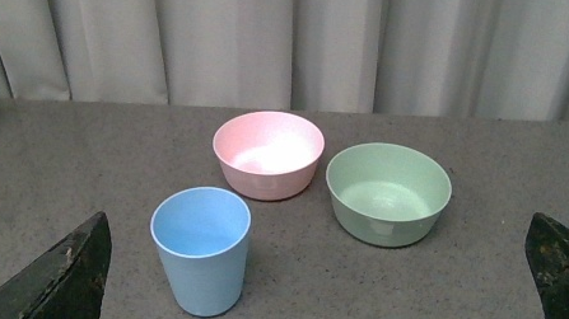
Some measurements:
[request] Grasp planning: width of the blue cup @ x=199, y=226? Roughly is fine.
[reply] 7 cm
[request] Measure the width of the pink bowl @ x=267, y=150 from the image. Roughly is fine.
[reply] 11 cm
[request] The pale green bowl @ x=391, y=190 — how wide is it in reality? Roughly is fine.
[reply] 12 cm
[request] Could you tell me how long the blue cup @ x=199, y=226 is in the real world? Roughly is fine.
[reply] 10 cm
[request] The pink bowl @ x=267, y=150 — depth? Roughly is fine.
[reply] 61 cm
